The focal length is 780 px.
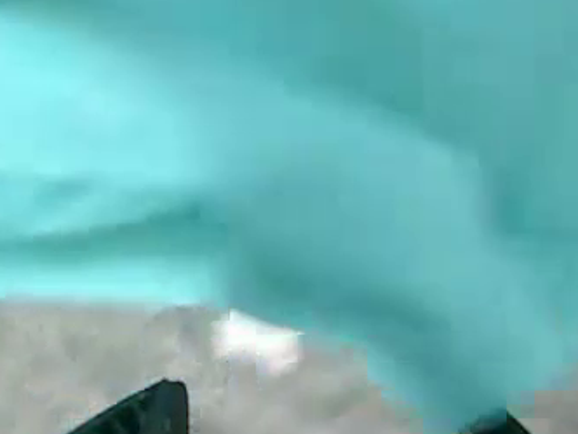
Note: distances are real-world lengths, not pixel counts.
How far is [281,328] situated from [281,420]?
0.026m

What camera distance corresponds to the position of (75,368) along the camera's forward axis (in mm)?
169

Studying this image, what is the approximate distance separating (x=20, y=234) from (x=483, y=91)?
0.089m

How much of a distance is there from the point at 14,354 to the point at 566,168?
117 millimetres

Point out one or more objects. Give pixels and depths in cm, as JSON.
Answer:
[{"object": "teal shirt", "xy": [194, 70], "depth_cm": 13.6}]

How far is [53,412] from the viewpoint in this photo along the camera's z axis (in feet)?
0.571

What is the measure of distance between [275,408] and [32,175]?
0.240 ft

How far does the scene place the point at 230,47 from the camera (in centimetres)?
13.6

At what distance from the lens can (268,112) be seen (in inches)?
5.23

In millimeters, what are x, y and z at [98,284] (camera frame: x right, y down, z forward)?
(-38, 13, 153)

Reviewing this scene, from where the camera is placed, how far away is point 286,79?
0.134 meters

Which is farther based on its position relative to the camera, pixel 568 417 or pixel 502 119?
pixel 568 417

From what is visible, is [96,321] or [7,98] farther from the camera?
[96,321]

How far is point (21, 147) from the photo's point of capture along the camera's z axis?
0.142m

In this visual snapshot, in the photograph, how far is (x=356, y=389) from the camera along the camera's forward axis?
17.0 cm

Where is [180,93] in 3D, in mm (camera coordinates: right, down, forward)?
(-19, -21, 136)

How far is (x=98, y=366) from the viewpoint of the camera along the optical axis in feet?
0.552
